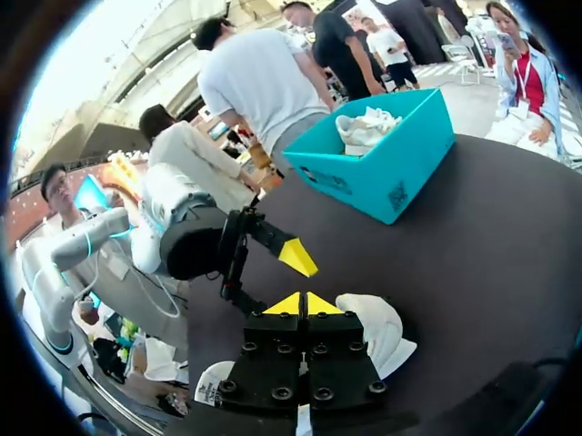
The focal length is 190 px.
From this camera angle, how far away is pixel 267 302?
37.6 cm

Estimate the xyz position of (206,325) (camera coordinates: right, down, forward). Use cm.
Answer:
(-28.3, 29.8, 44.7)

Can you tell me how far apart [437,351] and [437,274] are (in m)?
0.105

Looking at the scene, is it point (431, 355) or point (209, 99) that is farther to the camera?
point (209, 99)

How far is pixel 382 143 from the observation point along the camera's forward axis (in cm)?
24.0

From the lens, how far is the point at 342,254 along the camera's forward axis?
1.123ft

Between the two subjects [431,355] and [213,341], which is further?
[213,341]

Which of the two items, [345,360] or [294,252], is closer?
[345,360]

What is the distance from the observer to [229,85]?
610mm

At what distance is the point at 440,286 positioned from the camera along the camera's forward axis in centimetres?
19.4

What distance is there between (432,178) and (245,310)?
1.310 ft

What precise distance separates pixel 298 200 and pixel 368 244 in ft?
1.036

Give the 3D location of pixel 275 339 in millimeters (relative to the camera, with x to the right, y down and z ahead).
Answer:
(-12, 49, 69)

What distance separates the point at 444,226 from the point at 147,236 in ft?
1.613

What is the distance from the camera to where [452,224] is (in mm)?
233

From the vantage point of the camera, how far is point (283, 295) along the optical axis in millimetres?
363

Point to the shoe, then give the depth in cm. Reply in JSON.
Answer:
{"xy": [373, 322], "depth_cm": 13.3}

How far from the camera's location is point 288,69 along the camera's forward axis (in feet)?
2.148
